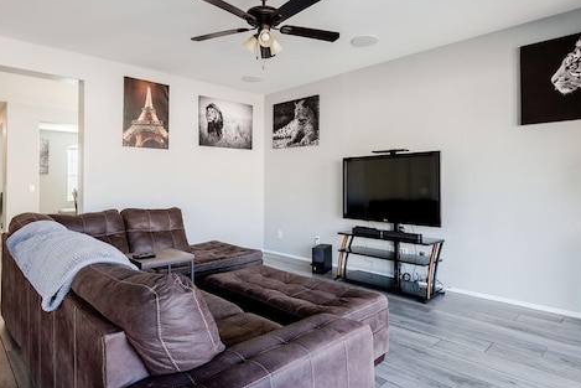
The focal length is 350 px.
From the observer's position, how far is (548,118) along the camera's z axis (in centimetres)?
324

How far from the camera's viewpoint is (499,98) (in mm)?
3531

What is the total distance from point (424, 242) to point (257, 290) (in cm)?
208

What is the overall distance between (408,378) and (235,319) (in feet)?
3.81

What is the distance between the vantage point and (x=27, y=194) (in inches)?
258

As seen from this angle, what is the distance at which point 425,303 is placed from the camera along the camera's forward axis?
359 cm

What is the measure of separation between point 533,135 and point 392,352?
2479 millimetres

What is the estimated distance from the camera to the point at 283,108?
5.66m

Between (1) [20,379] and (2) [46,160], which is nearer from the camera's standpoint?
(1) [20,379]

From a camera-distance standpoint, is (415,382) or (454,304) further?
(454,304)

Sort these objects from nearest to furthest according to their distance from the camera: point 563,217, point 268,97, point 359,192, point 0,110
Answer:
1. point 563,217
2. point 359,192
3. point 268,97
4. point 0,110

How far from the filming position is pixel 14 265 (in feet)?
7.84

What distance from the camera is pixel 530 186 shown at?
3.39 meters

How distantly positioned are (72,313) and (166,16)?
2730 mm

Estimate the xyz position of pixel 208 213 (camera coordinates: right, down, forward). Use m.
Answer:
(-1.25, 0.29, 5.34)

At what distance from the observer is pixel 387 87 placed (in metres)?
4.40

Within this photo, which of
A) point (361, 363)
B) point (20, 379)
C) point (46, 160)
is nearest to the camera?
point (361, 363)

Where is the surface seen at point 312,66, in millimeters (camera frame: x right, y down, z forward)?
(295, -1680, 4492)

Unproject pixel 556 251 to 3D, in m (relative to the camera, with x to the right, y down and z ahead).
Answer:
(2.48, 0.52, 3.26)

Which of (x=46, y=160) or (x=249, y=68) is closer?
(x=249, y=68)

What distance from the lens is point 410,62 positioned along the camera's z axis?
13.6 feet

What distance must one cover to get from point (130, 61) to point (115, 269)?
366cm

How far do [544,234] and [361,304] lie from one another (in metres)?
2.26
